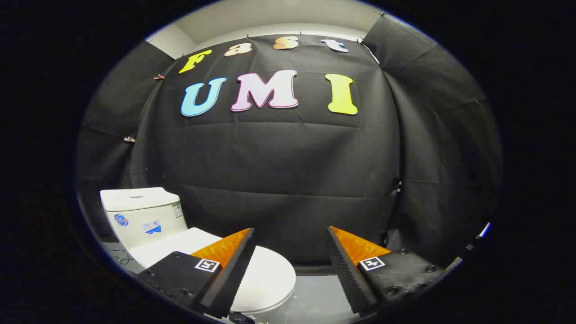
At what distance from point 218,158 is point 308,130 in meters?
0.46

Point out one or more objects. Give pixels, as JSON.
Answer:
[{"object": "pale grey floor", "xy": [319, 292]}]

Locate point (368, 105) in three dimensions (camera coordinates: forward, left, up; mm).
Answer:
(663, -426, 394)

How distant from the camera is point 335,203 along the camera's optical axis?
654 millimetres

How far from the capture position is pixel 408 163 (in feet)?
1.96

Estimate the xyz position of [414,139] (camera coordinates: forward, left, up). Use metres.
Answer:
(0.564, -0.648, 0.171)

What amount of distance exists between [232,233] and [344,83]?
111.9 centimetres

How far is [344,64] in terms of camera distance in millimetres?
668

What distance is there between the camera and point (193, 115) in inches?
26.71

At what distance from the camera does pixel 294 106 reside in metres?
0.67

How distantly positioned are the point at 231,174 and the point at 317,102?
1.917 feet

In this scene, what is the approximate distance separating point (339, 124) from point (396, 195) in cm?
53.8

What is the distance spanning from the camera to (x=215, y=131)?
0.68 meters

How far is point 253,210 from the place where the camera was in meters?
0.66

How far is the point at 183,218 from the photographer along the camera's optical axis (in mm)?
476
